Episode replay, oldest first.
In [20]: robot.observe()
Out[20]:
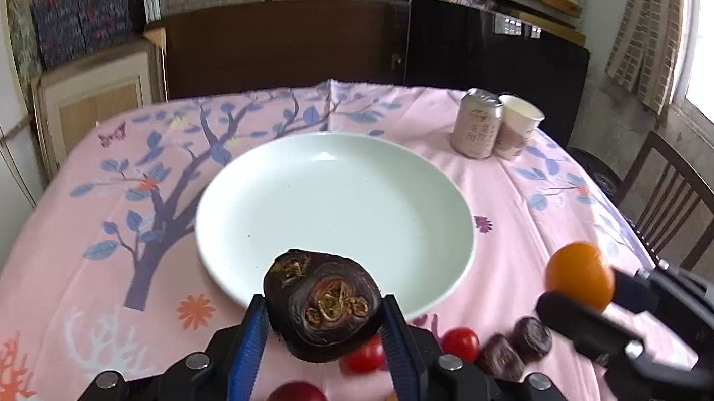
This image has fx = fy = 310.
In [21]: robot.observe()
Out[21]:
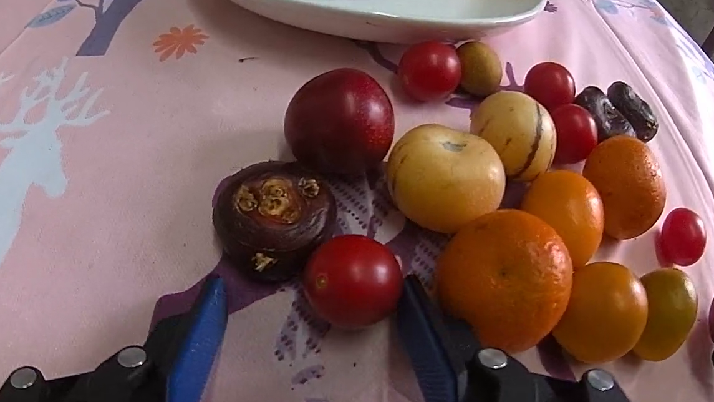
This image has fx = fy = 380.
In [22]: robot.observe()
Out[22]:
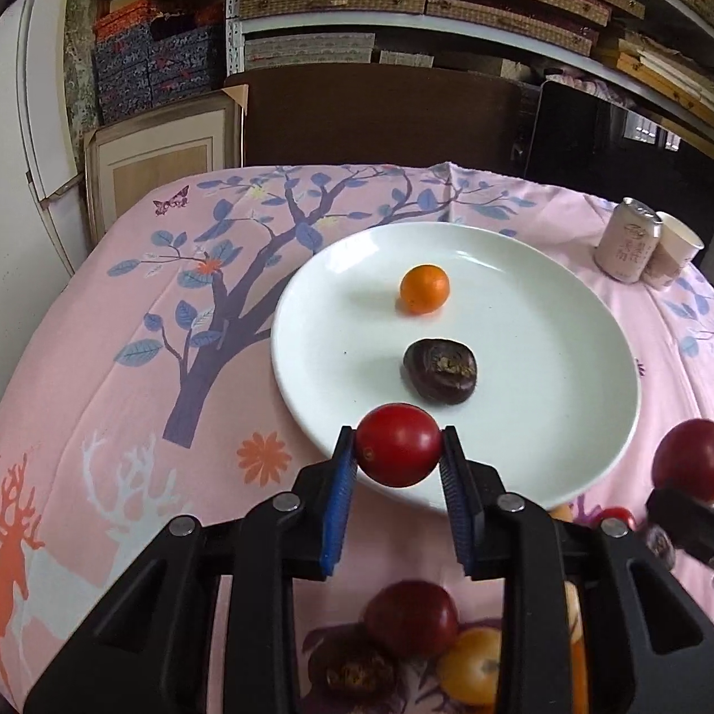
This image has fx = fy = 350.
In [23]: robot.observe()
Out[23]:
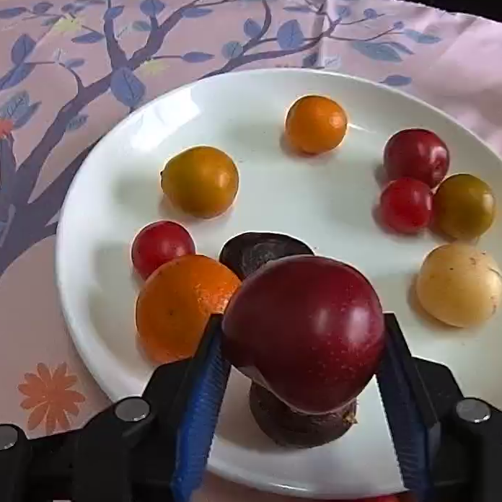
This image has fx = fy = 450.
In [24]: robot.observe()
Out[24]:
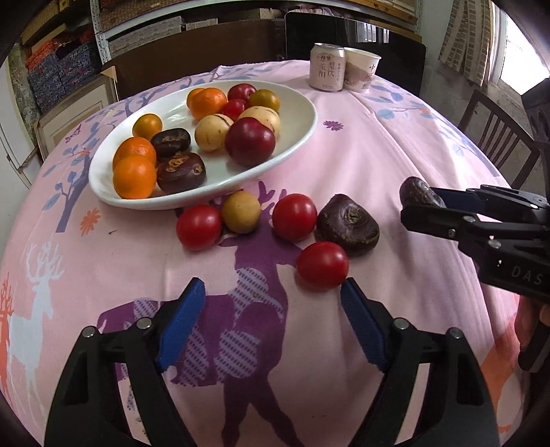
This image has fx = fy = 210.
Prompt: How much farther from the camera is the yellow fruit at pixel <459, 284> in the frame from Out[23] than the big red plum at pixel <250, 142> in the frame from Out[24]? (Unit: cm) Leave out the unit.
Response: 4.2

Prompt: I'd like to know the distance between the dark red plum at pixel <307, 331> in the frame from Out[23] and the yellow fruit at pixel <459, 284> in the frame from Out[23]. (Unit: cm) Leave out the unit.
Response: 12.0

